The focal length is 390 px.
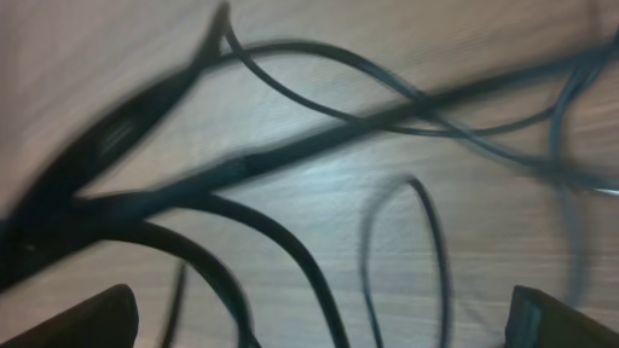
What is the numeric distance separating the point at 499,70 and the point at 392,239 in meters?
0.113

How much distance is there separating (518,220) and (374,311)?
103 mm

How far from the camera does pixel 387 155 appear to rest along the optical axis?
0.239m

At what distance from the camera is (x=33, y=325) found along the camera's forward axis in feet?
1.749

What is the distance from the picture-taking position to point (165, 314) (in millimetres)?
369

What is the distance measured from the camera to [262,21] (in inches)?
11.59

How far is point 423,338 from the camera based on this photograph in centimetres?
22.7

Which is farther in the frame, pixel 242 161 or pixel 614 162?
pixel 242 161

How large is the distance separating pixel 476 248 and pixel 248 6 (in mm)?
239

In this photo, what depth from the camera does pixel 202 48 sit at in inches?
13.18

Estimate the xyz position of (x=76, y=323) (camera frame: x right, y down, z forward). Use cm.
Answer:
(-4.3, 2.8, 7.5)

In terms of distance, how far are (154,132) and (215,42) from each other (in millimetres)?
109

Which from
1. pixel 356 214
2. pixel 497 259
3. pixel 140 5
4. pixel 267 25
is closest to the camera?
pixel 497 259

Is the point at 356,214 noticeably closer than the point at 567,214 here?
No

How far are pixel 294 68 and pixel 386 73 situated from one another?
0.072m

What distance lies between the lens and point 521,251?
0.644 feet

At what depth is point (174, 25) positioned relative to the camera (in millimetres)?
356

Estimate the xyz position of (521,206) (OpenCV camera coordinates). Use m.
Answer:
(0.109, 0.016, 0.196)

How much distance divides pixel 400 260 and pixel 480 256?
0.046 meters

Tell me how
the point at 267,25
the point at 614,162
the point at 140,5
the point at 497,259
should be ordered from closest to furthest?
1. the point at 614,162
2. the point at 497,259
3. the point at 267,25
4. the point at 140,5

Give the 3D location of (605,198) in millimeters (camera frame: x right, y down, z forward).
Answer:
(138, 12, 175)

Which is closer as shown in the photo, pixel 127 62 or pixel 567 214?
pixel 567 214

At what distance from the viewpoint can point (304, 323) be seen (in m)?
0.278
